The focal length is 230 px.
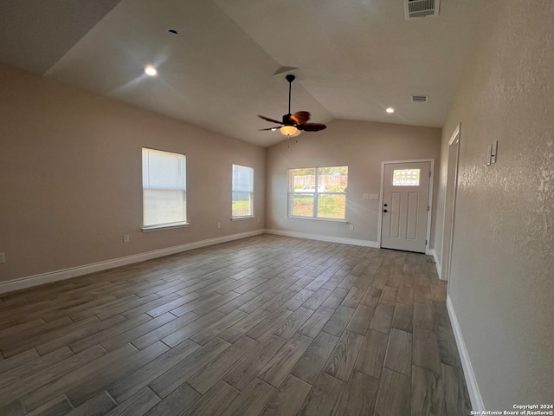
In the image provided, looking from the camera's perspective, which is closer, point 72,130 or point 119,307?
point 119,307

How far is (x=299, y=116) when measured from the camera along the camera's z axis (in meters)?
3.33

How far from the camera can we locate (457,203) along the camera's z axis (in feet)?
8.08

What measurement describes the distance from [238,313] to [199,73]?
10.5 feet

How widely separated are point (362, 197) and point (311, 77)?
3.08m

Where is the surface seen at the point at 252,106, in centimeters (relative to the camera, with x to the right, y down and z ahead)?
(-48, -197, 446)

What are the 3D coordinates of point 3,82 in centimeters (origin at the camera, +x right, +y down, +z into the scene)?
(-319, -145, 268)

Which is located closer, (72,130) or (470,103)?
(470,103)

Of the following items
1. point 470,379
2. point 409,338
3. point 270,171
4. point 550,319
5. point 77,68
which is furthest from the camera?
point 270,171

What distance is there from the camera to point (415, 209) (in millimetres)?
4953

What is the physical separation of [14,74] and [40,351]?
315cm

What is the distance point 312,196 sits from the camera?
6.34 metres

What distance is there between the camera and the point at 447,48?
2.21 m

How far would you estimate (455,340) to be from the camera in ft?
6.59

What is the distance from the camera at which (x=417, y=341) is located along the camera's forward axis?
2.01 metres

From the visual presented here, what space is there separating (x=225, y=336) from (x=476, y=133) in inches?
107

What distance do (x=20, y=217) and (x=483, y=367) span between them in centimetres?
473

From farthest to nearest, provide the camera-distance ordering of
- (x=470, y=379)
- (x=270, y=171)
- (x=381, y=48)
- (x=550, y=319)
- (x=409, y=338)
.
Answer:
(x=270, y=171)
(x=381, y=48)
(x=409, y=338)
(x=470, y=379)
(x=550, y=319)

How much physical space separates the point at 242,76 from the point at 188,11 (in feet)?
4.13

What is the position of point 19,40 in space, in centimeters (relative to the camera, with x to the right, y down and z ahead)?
(-263, -171, 235)

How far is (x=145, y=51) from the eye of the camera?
8.89 ft

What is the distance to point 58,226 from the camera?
3.18 m
